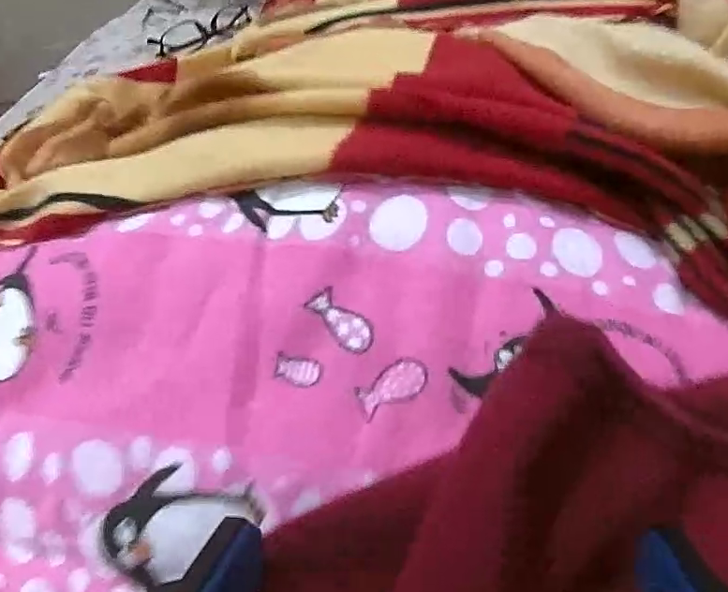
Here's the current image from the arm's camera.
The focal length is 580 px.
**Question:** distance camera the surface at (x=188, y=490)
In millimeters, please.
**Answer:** The surface at (x=188, y=490) sits about 144 mm away.

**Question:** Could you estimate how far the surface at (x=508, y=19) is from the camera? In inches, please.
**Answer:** About 11.4 in.

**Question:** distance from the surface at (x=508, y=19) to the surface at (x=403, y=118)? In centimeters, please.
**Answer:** roughly 13.8 cm

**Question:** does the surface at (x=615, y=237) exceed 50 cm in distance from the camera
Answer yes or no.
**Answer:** no

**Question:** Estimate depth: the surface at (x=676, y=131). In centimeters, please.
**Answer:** About 19.1 cm.

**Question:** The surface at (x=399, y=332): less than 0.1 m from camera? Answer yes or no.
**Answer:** no

